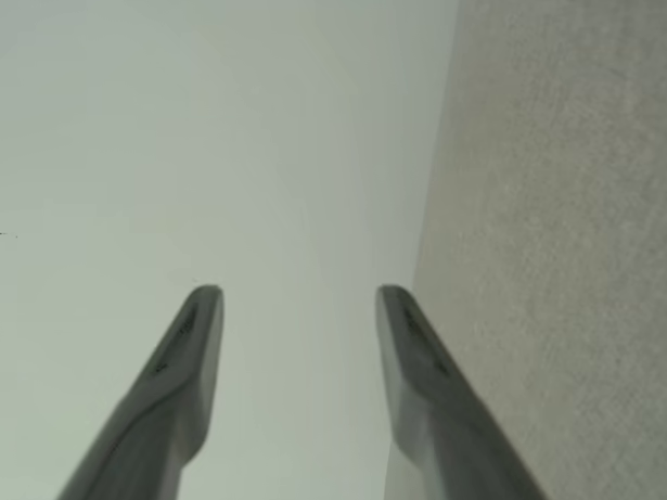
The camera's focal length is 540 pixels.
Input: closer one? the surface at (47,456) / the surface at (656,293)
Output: The surface at (656,293)
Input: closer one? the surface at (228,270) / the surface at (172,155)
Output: The surface at (172,155)
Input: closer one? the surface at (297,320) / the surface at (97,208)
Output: The surface at (97,208)
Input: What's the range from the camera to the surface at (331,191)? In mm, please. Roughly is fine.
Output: 675 millimetres
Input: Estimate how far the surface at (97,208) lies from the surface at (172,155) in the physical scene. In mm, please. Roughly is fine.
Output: 128 millimetres
